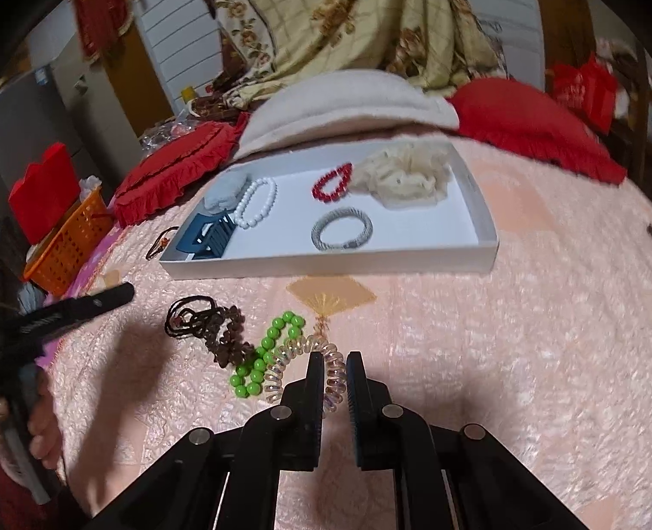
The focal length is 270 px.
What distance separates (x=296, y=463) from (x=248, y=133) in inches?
19.70

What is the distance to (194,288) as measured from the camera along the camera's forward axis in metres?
0.26

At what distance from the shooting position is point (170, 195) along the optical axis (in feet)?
1.37

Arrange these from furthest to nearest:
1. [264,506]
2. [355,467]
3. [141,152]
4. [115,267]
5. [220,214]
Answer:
[141,152]
[115,267]
[220,214]
[355,467]
[264,506]

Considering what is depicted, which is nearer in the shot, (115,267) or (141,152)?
(115,267)

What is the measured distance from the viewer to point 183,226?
0.30 m

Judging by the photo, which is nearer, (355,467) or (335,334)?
(355,467)

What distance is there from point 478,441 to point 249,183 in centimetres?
40.0

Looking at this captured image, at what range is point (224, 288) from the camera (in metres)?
0.25

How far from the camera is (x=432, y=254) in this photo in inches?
7.37

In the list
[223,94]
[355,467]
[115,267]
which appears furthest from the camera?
[223,94]

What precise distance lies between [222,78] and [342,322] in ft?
3.60

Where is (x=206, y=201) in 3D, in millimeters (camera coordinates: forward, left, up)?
(334, 164, 91)

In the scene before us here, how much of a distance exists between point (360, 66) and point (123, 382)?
3.150 feet

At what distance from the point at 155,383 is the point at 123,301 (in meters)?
0.08

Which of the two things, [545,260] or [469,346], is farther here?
[545,260]

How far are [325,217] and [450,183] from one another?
15.8cm

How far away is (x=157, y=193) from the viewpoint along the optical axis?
409mm

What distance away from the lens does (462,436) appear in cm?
6.0

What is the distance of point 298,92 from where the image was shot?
1.407ft

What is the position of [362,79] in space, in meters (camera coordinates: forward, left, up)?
(0.395, -0.064, 0.341)

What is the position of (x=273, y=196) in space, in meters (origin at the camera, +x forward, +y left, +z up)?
(0.340, 0.069, 0.091)

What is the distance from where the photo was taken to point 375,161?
11.17 inches
